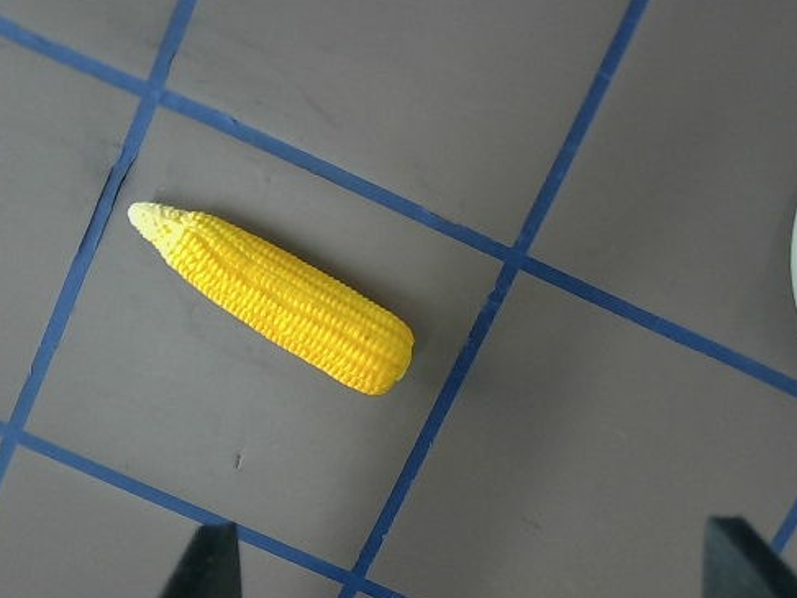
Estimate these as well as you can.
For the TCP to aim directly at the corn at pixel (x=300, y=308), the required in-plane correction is 72 mm to the left and 5 mm up.
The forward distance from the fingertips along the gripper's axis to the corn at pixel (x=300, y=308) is 268 mm.
